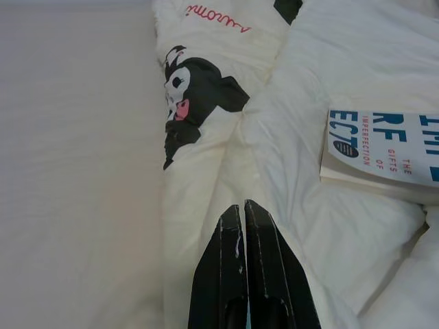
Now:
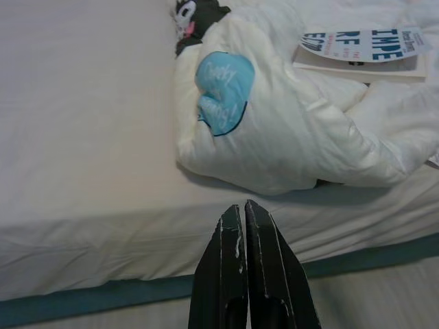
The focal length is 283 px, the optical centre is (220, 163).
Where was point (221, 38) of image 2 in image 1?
hidden
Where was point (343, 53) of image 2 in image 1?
[389, 162]
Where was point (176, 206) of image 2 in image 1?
out of view
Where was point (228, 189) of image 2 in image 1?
out of view
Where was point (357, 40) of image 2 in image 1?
[403, 134]
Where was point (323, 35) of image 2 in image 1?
[354, 116]
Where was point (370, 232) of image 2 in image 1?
out of view
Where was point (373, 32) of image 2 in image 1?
[422, 119]
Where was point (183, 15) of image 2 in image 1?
[174, 85]
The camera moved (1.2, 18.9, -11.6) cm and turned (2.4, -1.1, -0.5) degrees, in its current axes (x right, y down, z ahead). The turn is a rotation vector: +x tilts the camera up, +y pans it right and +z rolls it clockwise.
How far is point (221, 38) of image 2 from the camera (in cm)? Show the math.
Match in image 1: hidden, so can't triangulate
Depth ≈ 29.6 cm
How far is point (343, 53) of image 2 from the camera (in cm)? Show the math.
Match in image 1: (389, 162)
Lens distortion: small
With the camera's turn undone = (389, 162) rotated by (-2.4, 1.1, 0.5) degrees = (397, 175)
Shift in y = 175 - 53 = 122 px
Pixels from centre = 175 - 163 = 12 px
Depth = (focal length · move down - pixels from centre · move ahead) / shift = (283 · 18.9 - 12 · (-11.6)) / 122 = (5348.7 - (-139.2)) / 122 = 5487.9 / 122 = 45.0 cm
